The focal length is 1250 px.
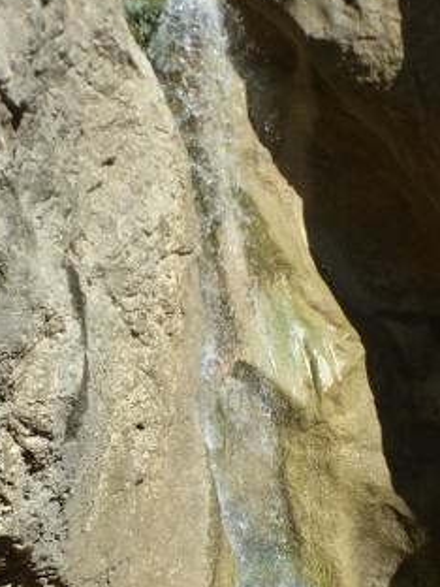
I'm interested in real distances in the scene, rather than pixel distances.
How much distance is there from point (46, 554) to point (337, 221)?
420 cm

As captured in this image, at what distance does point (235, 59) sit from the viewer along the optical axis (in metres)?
9.44

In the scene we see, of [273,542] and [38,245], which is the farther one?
[273,542]

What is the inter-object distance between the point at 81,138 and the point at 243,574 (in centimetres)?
326

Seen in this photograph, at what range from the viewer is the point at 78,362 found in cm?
595

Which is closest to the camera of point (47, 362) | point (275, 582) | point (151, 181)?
point (47, 362)

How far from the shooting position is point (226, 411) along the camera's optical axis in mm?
8492

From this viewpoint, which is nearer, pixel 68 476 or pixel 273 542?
pixel 68 476

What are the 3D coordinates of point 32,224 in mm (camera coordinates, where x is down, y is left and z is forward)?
(-302, 844, 5857)

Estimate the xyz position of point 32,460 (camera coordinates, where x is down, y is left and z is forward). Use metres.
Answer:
(0.77, 0.87, 5.83)

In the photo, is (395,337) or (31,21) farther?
(395,337)

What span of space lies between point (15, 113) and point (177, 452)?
210cm

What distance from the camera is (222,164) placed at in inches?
359

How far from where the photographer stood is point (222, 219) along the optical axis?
29.4ft

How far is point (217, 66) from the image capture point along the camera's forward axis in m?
9.38

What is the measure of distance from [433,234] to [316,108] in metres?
1.25

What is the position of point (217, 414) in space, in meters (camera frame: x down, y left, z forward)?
(0.82, 0.02, 8.48)

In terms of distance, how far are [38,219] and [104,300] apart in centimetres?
66

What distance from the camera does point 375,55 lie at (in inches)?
345

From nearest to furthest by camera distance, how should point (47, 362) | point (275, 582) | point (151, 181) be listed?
point (47, 362) → point (151, 181) → point (275, 582)

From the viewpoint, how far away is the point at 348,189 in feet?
31.0

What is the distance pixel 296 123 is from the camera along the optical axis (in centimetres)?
940

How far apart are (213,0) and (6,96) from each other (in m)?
4.08
